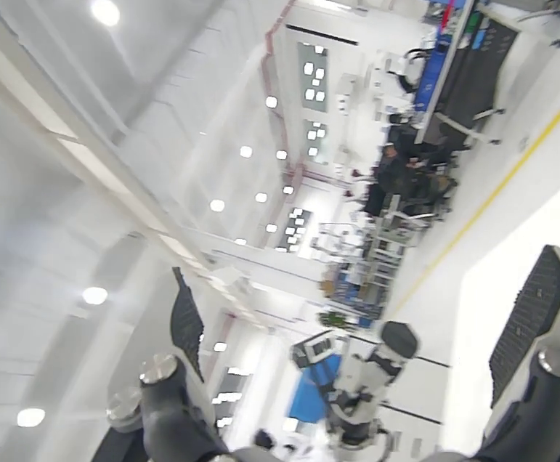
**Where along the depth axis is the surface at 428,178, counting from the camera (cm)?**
I'd say 409.6 cm.

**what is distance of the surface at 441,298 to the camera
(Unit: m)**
3.265 m, roughly.

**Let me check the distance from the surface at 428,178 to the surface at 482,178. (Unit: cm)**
approx 103.9 cm

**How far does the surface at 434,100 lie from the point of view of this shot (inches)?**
Roughly 105.9 in from the viewpoint.

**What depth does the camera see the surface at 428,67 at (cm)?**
About 258.6 cm from the camera.

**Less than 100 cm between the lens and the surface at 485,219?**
no

